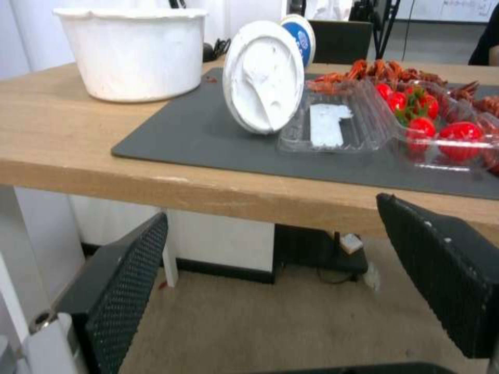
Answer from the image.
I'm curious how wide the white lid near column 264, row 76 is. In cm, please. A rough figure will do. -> 8 cm.
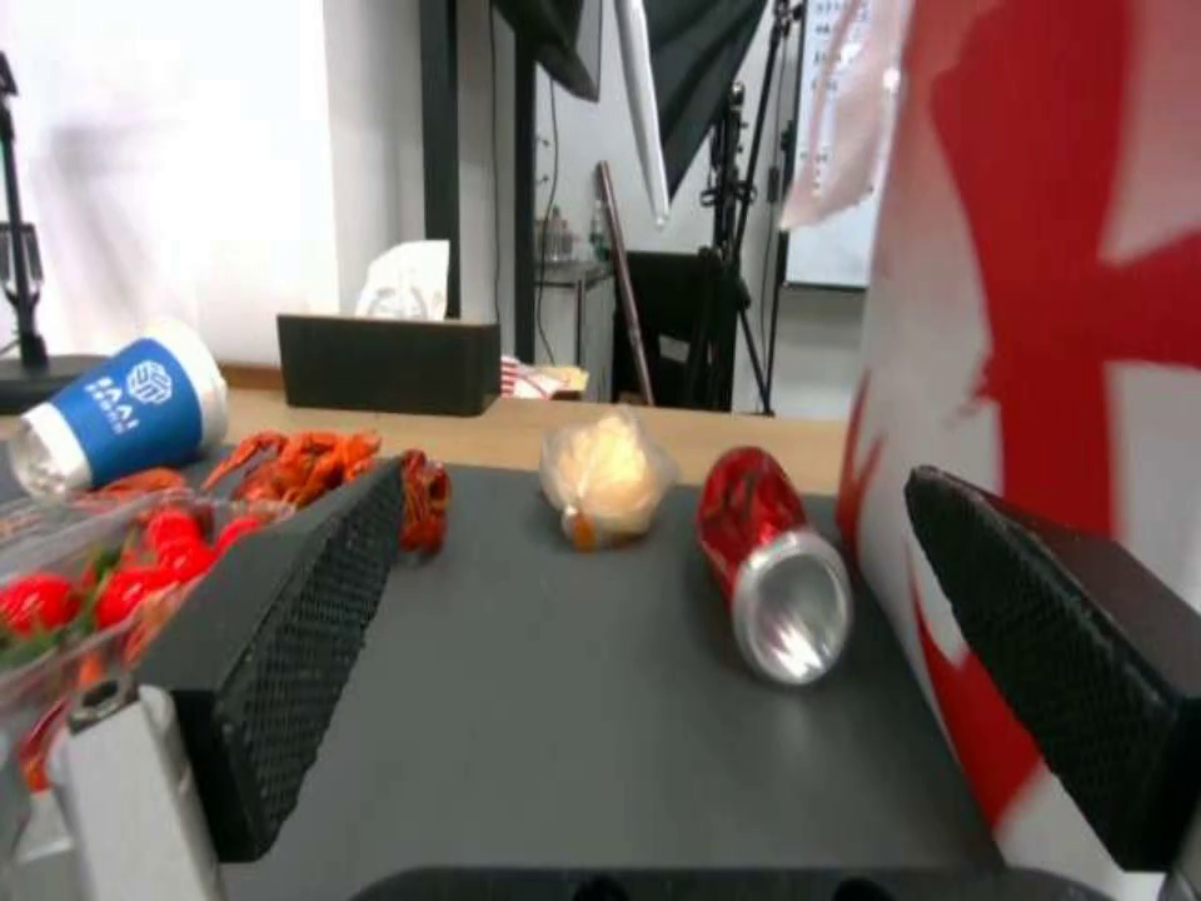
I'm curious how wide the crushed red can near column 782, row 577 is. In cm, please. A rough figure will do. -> 5 cm.
